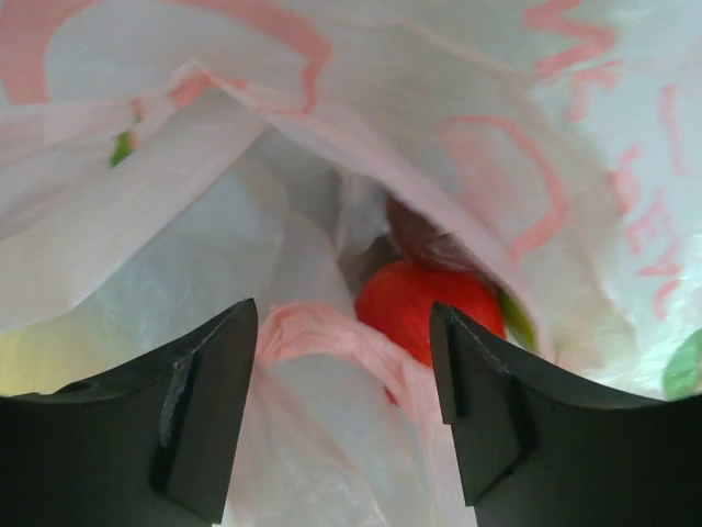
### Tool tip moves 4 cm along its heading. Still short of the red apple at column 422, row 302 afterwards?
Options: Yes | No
No

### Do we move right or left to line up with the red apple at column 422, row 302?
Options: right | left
right

